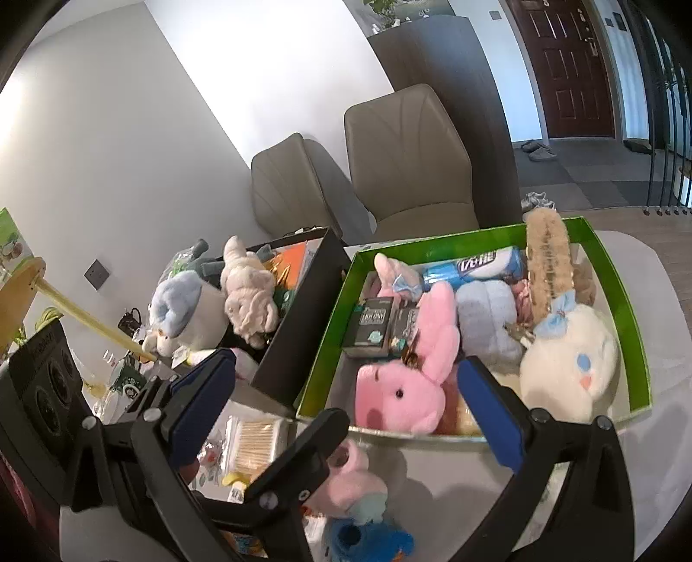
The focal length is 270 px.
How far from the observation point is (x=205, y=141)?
3.460ft

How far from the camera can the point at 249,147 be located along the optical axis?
119.6 cm

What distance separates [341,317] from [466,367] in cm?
18.0

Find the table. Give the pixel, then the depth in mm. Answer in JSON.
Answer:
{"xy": [454, 476], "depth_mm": 161}

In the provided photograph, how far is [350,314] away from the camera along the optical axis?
0.945ft

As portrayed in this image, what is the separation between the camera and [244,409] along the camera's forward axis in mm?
314

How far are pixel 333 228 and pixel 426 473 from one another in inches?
41.81

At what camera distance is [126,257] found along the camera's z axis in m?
0.755

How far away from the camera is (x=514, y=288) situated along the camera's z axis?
223 mm

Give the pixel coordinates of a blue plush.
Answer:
(368, 541)

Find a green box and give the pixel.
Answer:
(613, 282)

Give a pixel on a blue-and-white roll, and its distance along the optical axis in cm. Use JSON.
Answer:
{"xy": [476, 266], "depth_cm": 24.5}

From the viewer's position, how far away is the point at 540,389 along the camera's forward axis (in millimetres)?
121

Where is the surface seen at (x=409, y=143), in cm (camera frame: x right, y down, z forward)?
(23.2, -50.4, 86.4)

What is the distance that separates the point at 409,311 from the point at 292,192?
104.4 cm

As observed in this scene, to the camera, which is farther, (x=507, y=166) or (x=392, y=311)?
(x=507, y=166)

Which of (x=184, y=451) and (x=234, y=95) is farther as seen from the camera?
(x=234, y=95)

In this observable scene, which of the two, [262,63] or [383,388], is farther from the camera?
[262,63]

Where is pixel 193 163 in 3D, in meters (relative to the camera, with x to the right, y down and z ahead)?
(-0.725, -0.552, 1.009)

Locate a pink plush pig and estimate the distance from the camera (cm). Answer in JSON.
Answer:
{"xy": [402, 389], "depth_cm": 16.4}

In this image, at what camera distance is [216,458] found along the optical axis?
0.261 metres

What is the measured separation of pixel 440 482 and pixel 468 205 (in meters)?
0.929
